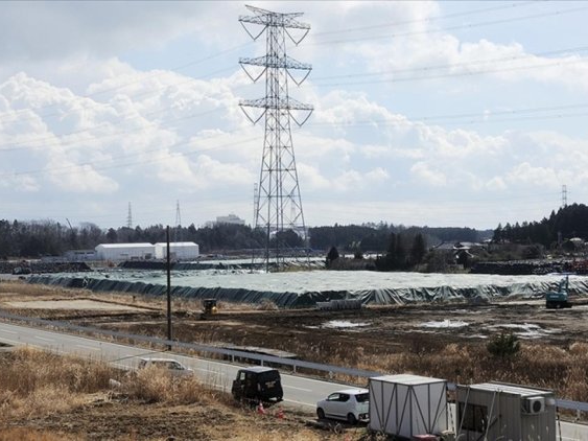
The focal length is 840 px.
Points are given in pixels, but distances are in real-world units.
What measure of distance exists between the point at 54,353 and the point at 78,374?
360 inches

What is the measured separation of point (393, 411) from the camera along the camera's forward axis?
23984 mm

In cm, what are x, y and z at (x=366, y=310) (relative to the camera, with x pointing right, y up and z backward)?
(655, -822, -7629)

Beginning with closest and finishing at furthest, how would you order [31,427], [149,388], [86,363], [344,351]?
[31,427], [149,388], [86,363], [344,351]

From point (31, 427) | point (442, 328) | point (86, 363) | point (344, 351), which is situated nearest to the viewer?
point (31, 427)

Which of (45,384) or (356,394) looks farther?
(45,384)

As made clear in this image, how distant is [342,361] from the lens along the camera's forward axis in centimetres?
4118

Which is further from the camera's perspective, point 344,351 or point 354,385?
point 344,351

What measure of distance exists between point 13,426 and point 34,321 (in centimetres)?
3787

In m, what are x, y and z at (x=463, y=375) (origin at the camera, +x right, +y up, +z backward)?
(6.91, -6.34, -34.37)

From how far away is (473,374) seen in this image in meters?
34.6

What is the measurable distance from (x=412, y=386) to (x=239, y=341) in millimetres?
29397

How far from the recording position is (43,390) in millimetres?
31700

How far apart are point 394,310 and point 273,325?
1710cm

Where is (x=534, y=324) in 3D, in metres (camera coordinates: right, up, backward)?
(17.41, -7.54, -61.19)

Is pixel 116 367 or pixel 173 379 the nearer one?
pixel 173 379

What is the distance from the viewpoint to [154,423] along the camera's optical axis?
26940mm

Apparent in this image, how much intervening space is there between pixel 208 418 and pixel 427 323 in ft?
124

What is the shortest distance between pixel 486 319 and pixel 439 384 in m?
43.6

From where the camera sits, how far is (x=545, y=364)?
36.6 metres

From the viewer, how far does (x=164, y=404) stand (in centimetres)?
3079

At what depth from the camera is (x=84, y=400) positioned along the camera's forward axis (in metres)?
31.5

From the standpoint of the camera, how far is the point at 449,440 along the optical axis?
2259 cm
